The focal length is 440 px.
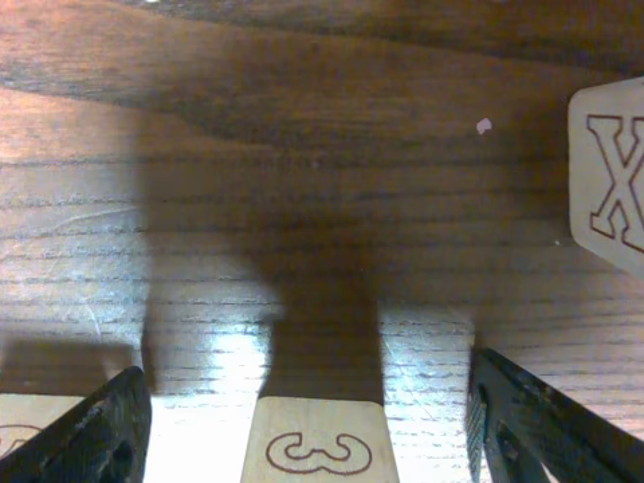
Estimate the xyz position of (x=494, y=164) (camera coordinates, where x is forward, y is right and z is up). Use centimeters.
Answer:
(8.4, 3.3, 1.5)

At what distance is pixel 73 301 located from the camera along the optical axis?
0.09m

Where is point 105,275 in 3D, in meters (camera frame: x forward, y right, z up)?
(0.090, -0.046, -0.007)

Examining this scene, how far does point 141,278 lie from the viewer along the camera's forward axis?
0.09 metres

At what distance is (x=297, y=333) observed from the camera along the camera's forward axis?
9.5cm

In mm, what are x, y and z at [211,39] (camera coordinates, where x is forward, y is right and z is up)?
(77, -20, 36)

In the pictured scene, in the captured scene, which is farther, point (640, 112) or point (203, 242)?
point (203, 242)

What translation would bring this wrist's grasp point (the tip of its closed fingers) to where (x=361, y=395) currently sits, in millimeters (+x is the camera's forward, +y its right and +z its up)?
(5, 14, -1)

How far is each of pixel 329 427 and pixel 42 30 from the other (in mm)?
95

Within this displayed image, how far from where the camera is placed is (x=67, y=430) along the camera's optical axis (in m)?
0.07

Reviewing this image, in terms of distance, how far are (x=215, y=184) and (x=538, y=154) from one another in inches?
2.44

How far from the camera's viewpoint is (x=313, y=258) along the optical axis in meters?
0.09

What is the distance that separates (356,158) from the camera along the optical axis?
3.29 inches

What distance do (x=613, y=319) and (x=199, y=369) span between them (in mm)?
90

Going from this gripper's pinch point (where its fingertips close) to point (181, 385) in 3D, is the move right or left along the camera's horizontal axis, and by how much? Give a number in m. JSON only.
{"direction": "left", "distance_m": 0.027}

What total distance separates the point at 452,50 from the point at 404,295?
48 millimetres

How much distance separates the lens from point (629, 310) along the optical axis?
0.308ft

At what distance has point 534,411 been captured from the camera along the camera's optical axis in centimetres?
7.3

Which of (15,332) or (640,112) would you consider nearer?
(640,112)

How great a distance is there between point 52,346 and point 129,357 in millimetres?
18

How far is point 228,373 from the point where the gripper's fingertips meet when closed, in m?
0.02

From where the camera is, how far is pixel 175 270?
90 mm

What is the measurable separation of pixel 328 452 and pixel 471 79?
75 mm

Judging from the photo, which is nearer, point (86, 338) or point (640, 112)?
point (640, 112)
